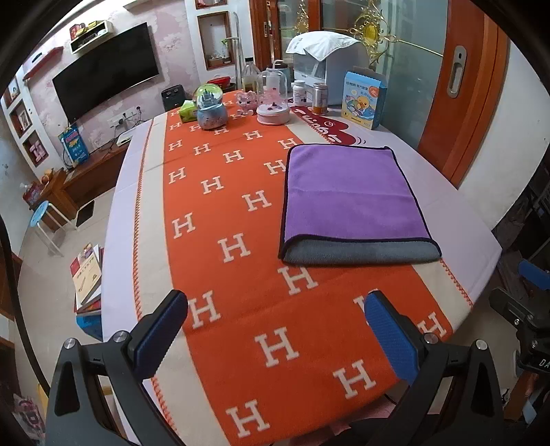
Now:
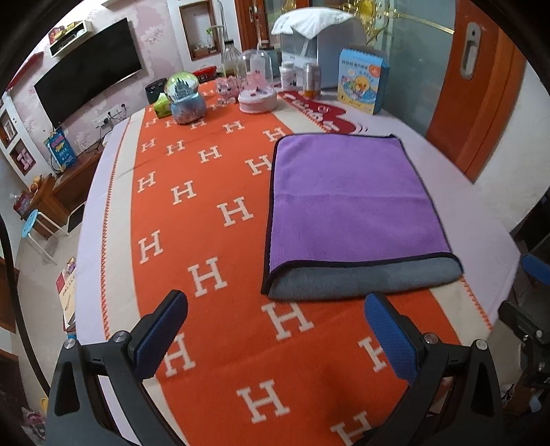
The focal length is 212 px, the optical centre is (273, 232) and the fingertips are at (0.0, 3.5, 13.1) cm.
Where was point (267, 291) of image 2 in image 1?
[282, 256]
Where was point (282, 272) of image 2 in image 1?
[294, 242]
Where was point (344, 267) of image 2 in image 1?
[342, 242]
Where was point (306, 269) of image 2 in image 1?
[312, 241]
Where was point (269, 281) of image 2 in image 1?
[284, 248]
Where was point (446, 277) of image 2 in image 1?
[425, 256]
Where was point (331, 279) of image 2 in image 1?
[332, 250]
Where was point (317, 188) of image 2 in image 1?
[323, 186]
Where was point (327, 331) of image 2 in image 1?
[328, 289]
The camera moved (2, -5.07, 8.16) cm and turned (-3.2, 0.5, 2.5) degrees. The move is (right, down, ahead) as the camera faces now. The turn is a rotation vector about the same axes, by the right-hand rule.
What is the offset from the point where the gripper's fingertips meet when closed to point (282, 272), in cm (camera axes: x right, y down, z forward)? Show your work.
Match in image 1: (294, 242)
Lens distortion: small
Corrected for the turn = (294, 242) rotated by (3.2, -0.5, -2.5) degrees = (292, 229)
Shift in y = 229 - 272 = -43 px
Pixels from centre = 229 - 232 = -3 px
Depth = (focal length * move down - pixels from centre * move ahead) / shift = (212 * (-5.07) - (-3) * 8.16) / (-43) = (-1074.84 - (-24.48)) / (-43) = -1050.36 / (-43) = 24.4 cm
Right of the camera = (x - centre x) * depth / focal length = (282 - 273) * 24.4 / 212 = 1.0 cm
Down from the camera = (y - centre y) * depth / focal length = (272 - 232) * 24.4 / 212 = 4.6 cm
From the fingertips = (right, down, depth) - fingertips = (1.0, 4.6, 24.4) - (0.0, 3.5, 13.1) = (1.0, 1.1, 11.3) cm
Between the fingers? no
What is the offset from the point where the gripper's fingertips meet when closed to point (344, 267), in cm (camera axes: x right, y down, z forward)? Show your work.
Match in image 1: (342, 242)
Lens distortion: small
Corrected for the turn = (342, 242) rotated by (3.2, -0.5, -2.5) degrees = (340, 227)
Shift in y = 227 - 267 = -40 px
Pixels from centre = 227 - 232 = -5 px
Depth = (focal length * move down - pixels from centre * move ahead) / shift = (212 * (-5.07) - (-5) * 8.16) / (-40) = (-1074.84 - (-40.8)) / (-40) = -1034.04 / (-40) = 25.9 cm
Right of the camera: about 9.1 cm
Down from the camera: about 4.5 cm
From the fingertips = (right, down, depth) - fingertips = (9.1, 4.5, 25.9) - (0.0, 3.5, 13.1) = (9.1, 1.0, 12.8) cm
Between the fingers? no
